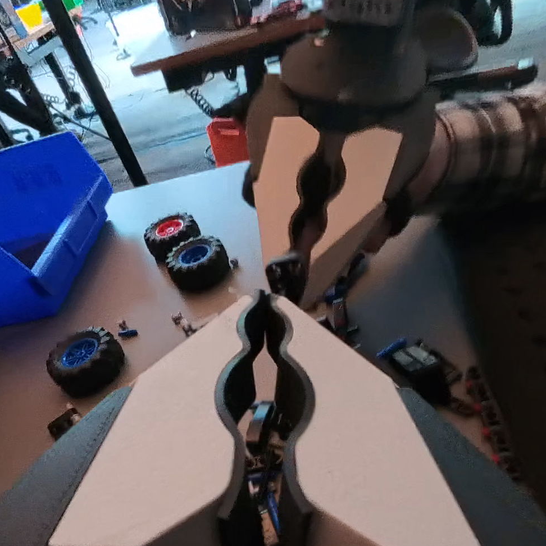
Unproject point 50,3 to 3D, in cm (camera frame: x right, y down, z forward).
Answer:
(-58.7, -67.9, 131.6)

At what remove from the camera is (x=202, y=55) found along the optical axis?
1510mm

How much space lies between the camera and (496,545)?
2.33 inches

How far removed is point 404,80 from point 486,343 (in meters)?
0.150

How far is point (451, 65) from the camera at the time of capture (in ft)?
1.490

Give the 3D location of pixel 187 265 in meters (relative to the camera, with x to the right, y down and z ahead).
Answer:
(-0.075, -0.001, 0.399)

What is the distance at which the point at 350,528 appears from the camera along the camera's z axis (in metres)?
0.061

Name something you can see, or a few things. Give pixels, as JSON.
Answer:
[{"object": "blue bin", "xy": [3, 233]}]

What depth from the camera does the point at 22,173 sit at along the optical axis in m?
0.559

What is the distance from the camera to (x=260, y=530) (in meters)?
0.216

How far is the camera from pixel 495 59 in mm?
2703

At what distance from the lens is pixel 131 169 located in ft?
5.189
